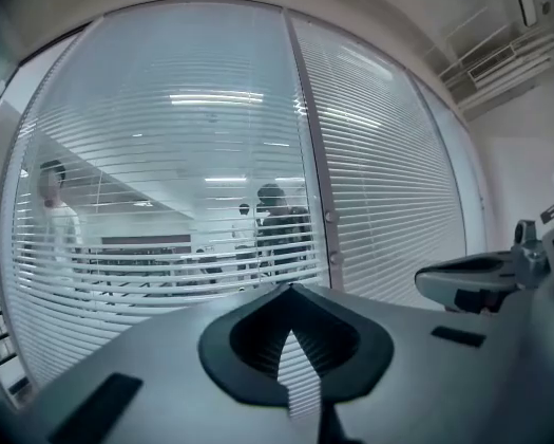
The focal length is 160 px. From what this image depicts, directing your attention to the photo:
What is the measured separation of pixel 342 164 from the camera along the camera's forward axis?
1.300 ft

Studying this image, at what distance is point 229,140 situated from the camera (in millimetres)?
334

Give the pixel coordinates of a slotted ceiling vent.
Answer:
[500,62]

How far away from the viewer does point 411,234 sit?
17.08 inches

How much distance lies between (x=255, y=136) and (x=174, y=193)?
222mm

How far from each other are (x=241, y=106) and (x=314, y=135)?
21.0 centimetres

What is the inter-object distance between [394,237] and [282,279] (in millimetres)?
360

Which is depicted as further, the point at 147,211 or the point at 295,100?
the point at 295,100

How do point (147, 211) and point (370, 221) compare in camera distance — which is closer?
point (147, 211)

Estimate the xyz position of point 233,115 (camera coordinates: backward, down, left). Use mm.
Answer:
(-342, -260, 111)

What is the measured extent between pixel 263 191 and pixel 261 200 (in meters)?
0.020

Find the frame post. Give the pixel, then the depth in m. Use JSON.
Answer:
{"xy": [310, 153], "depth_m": 0.377}

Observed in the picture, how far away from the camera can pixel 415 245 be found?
434 millimetres

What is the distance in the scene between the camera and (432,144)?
0.585 metres

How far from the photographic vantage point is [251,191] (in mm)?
335

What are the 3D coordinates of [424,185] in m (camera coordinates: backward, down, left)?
(-0.497, -0.145, -0.616)

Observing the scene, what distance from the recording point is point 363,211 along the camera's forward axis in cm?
39.2

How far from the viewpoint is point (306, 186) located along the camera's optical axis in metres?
0.365
